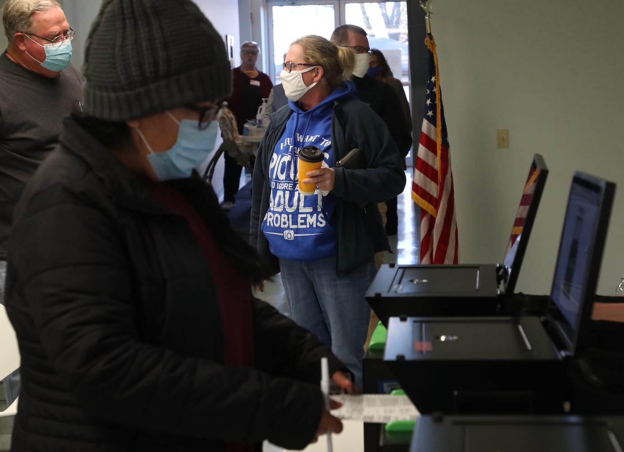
> From the camera's point of view, is the white cloth face mask near (295, 83) more than 1.9m away?
Yes
> Depth order question: does the yellow coffee cup come after the black coat sleeve near (395, 120) going away from the camera?
No
> Please tell me the depth of the eyeglasses near (58, 38) as seen from the camera.
3.64m
